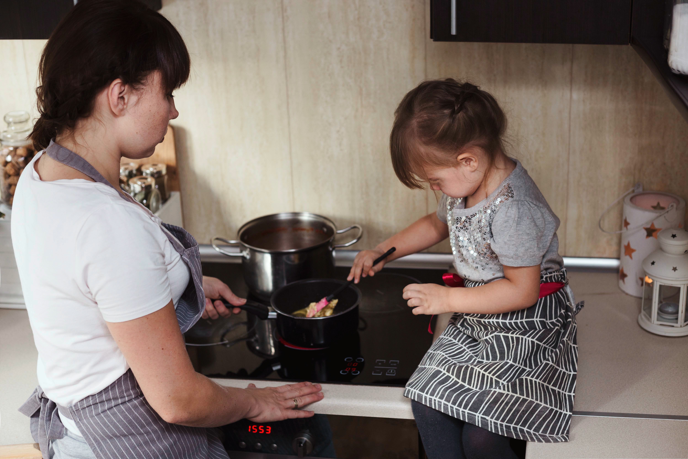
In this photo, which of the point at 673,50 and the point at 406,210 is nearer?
the point at 673,50

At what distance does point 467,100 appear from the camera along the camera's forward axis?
43.0 inches

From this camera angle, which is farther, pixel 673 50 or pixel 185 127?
pixel 185 127

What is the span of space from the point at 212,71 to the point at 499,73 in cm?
73

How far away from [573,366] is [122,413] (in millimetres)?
786

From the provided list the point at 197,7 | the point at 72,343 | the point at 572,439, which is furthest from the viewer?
the point at 197,7

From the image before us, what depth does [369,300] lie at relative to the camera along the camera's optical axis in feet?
4.93

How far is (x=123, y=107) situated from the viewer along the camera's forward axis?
0.82 metres

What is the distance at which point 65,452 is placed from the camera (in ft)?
3.19

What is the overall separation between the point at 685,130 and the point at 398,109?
2.52 ft

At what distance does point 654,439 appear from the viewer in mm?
1011

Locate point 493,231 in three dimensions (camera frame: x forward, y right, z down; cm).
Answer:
(113, 27, 0)

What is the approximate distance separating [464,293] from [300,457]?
0.42 metres

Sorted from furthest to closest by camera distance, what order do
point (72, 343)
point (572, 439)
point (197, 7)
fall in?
point (197, 7)
point (572, 439)
point (72, 343)

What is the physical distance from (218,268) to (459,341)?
765 mm

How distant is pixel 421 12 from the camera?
4.89 feet

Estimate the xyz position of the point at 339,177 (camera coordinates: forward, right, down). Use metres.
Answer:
(1.68, -0.01, -0.14)

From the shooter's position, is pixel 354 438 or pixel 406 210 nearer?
pixel 354 438

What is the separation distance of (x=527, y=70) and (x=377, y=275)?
2.03ft

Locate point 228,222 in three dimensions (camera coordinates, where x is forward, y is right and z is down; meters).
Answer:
(1.78, -0.33, -0.02)

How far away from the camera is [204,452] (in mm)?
1039

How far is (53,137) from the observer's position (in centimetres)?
89

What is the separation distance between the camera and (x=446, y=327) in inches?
50.8
